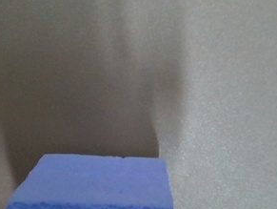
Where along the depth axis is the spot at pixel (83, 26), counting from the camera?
Roughly 0.168 m.
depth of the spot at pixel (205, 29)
Roughly 0.171 m from the viewpoint.
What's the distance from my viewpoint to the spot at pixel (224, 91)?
It's about 0.179 m away.
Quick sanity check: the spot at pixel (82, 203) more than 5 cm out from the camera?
Yes
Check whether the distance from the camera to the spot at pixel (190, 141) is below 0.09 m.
No
